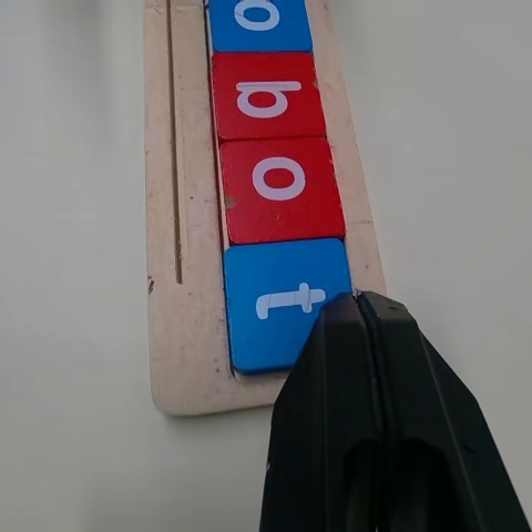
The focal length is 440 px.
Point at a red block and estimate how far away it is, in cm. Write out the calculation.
Location: (280, 193)
Edges: (224, 194), (336, 185)
Size in the image = √((336 − 224)² + (194 − 185)²) = 112 px
True size ≈ 2.9 cm
Depth = focal length × true size ÷ size in the image = 440 × 2.9 ÷ 112 = 11.4 cm
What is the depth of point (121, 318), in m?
0.110
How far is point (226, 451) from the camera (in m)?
0.103
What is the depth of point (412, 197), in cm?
13.4
